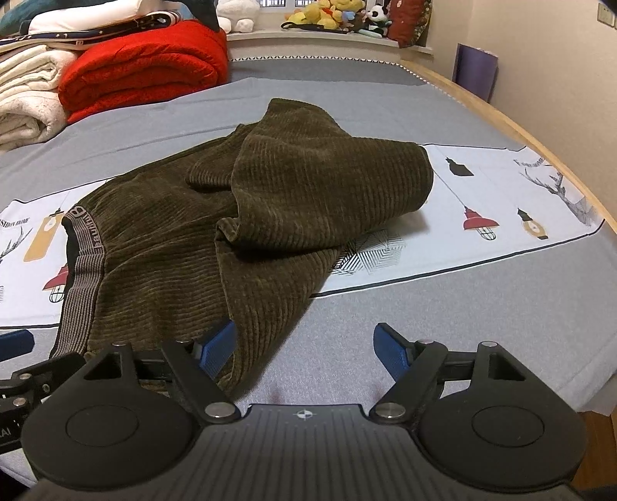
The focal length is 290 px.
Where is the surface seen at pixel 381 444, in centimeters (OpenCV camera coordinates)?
(1.5, 3.6, 4.7)

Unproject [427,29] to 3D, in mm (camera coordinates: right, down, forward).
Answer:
(619, -1178, 1022)

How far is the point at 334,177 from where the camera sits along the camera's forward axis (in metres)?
0.312

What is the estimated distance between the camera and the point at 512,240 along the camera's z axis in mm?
369

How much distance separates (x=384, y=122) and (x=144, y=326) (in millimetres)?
632

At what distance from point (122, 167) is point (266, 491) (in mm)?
604

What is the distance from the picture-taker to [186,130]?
555mm

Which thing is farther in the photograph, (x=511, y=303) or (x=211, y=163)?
(x=211, y=163)

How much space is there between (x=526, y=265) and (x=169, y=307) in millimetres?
468

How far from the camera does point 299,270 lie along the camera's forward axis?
0.292 m

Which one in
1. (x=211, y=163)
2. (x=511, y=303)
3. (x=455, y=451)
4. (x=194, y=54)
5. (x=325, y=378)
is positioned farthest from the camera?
(x=194, y=54)

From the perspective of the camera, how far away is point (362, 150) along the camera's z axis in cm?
31.5

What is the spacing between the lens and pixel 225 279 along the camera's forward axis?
275mm

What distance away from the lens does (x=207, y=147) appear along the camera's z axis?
0.498 metres

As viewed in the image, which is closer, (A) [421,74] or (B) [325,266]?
(B) [325,266]

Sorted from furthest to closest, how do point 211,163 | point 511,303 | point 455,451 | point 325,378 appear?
point 211,163 → point 511,303 → point 325,378 → point 455,451

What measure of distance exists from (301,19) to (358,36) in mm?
364

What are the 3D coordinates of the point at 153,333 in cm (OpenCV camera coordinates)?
(-14.8, 7.1, 24.6)

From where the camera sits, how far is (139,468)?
0.035 metres

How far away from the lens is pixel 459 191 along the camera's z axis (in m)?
0.443

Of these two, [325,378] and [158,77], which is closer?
[325,378]

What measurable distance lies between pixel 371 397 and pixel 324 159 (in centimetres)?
25.7

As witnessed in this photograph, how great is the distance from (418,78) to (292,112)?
88.9 cm
